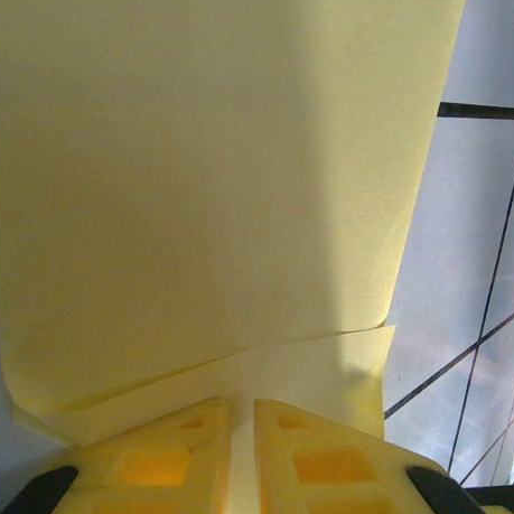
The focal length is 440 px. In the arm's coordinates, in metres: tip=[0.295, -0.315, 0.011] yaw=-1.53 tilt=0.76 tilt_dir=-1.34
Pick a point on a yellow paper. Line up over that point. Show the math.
Yellow paper: pixel (207, 151)
Going straight down, the gripper lands at: (235, 416)
Offset right in the picture ≈ -0.006 m
Offset up in the picture ≈ 0.055 m
Picture right, in the arm's axes = (cos(yaw), sin(yaw)) = (cos(-1.53), sin(-1.53)) = (0.041, -0.999)
Picture up, in the arm's axes = (-sin(yaw), cos(yaw)) = (0.999, 0.041)
Move = offset right × picture right + offset up × picture up = -0.006 × (0.041, -0.999) + 0.055 × (0.999, 0.041) = (0.055, 0.008) m
Target = tip + move = (0.295, -0.315) + (0.055, 0.008) = (0.350, -0.307) m
Distance to move = √(0.055² + 0.008²) = 0.056 m
Lined up before moving (within 0.02 m)? 0.056 ≥ 0.02, so no
